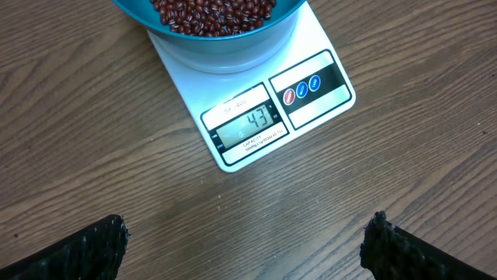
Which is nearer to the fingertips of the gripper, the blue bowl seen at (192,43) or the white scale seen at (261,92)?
blue bowl
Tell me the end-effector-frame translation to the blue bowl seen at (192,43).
37 mm left, 56 mm up, 106 mm forward
